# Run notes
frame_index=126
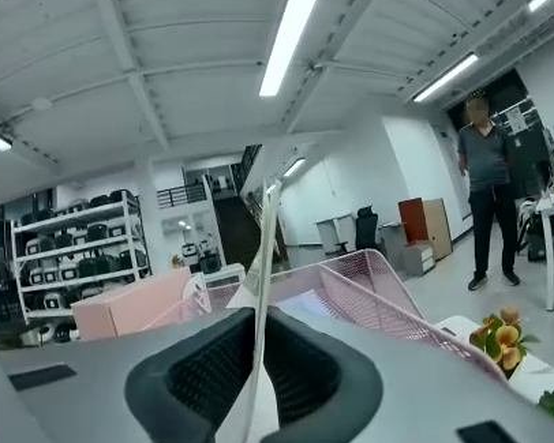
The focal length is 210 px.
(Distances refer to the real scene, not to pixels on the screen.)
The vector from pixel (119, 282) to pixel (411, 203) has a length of 4.2 metres.
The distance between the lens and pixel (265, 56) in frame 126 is 1.8 metres.
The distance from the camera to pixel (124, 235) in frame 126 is 2.3 metres.
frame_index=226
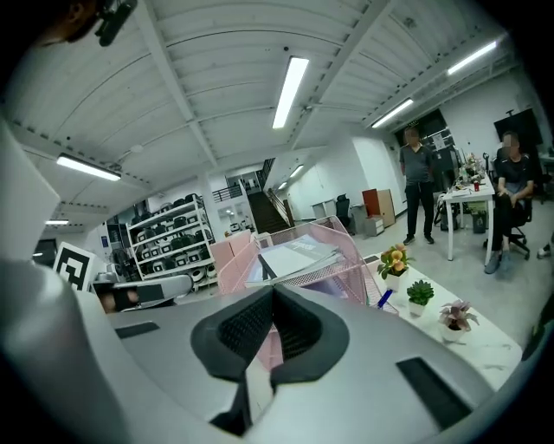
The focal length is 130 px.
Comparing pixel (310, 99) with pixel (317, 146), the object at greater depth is pixel (317, 146).
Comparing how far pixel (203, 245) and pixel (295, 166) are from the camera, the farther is pixel (295, 166).
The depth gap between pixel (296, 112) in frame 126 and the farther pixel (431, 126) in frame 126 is 0.5 metres.
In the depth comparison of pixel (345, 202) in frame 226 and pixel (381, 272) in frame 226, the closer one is pixel (381, 272) in frame 226.
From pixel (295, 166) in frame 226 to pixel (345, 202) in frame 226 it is 2.7 metres.
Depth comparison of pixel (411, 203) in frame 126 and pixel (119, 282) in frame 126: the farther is pixel (411, 203) in frame 126.
